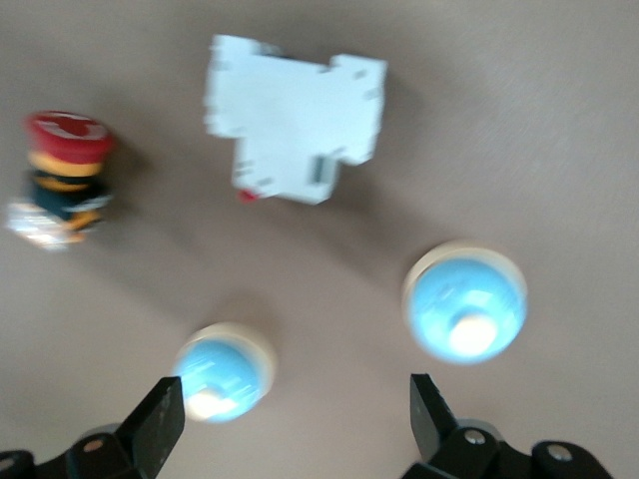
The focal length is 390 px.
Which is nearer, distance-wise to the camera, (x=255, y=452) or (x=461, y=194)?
(x=461, y=194)

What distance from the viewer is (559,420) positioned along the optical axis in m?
0.250

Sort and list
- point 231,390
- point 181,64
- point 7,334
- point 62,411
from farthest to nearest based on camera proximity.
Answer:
1. point 62,411
2. point 7,334
3. point 231,390
4. point 181,64

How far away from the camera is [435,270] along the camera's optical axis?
8.10 inches

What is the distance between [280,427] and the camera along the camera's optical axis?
0.976 ft

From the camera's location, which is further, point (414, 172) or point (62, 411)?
point (62, 411)

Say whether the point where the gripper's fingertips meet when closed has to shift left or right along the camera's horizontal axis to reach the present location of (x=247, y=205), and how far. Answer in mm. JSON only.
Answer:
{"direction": "left", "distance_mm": 34}

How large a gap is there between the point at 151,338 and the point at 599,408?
1.008ft

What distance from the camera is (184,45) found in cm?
20.2

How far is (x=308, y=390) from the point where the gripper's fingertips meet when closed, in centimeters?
12.4

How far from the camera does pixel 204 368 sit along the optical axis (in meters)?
0.245

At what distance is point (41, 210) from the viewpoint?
0.223 metres

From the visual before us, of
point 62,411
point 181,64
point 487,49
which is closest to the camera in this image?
point 487,49

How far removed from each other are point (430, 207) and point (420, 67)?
7.2cm

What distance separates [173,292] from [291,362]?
0.313 ft

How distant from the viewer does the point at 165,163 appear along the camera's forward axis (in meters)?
0.231

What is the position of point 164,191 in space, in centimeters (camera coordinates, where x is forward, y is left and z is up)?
(23.8, 9.7, 3.1)

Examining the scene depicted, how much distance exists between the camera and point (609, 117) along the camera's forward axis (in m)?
0.181

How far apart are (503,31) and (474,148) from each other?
5.3 centimetres

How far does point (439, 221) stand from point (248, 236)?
0.114 metres

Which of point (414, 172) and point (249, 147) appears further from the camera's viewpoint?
point (414, 172)

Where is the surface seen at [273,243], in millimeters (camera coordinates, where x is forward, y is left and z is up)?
(239, 30, -2)

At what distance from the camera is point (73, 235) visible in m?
0.234

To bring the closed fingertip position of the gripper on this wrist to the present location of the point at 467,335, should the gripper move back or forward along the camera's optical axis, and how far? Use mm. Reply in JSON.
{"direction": "forward", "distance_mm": 31}

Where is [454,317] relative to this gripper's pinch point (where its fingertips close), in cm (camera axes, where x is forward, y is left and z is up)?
(3.1, -7.8, 2.1)

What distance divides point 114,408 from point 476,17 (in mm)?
377

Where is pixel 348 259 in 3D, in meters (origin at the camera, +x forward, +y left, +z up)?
(0.234, -0.016, -0.011)
